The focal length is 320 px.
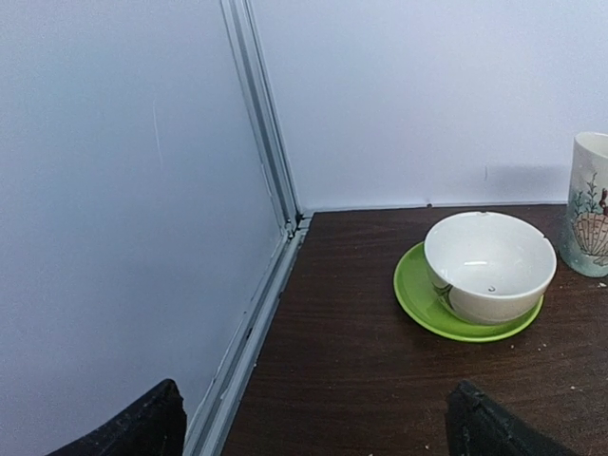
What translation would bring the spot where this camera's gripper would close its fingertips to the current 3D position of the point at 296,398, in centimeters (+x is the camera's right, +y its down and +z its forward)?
(-1.3, 7.7, 14.4)

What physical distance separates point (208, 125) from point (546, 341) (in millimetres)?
400

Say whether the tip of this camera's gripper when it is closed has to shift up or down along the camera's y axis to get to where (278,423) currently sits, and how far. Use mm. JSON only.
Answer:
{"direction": "down", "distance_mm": 92}

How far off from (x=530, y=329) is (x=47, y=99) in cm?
41.3

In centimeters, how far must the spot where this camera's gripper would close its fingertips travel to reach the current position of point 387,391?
16.0

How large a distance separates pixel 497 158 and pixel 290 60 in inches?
12.98

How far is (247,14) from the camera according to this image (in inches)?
14.37

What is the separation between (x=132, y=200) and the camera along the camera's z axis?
0.219m

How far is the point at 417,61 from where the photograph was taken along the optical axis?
0.364 metres

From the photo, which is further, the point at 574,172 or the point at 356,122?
the point at 356,122

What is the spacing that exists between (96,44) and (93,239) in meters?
0.146

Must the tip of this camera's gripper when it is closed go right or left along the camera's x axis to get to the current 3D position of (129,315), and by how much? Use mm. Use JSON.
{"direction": "left", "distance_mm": 136}

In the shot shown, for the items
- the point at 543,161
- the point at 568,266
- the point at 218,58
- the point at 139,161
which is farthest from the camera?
the point at 543,161

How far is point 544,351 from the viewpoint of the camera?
0.213m

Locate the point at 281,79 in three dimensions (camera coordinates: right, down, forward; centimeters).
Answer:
(-4.4, -22.8, 42.3)

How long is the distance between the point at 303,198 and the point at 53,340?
42.5cm

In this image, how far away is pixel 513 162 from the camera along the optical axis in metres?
0.401

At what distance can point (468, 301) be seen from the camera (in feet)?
0.702

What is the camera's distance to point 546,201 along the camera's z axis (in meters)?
0.406

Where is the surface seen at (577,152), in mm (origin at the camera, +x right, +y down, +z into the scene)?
(259, -83, 231)

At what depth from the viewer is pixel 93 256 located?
0.180 metres

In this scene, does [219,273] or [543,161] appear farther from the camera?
[543,161]

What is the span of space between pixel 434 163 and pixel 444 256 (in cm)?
21.1

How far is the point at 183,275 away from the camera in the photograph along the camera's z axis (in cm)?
27.5

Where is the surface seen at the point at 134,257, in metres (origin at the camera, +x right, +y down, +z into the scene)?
(-0.136, 0.016, 0.219)

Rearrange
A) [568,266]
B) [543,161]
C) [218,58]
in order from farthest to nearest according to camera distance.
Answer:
1. [543,161]
2. [218,58]
3. [568,266]

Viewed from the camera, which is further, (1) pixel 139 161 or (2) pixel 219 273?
(2) pixel 219 273
